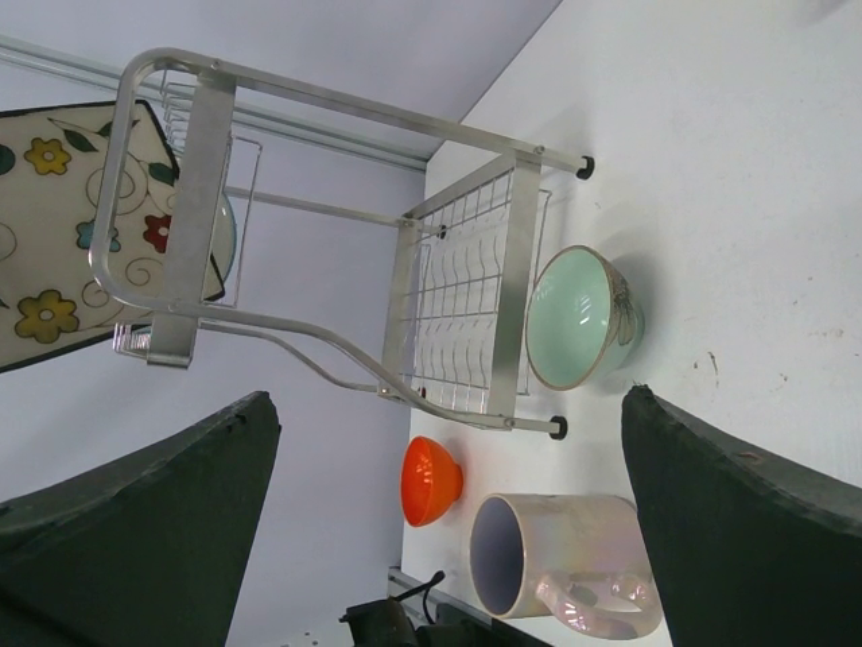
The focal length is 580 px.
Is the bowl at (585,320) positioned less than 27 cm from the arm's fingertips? no
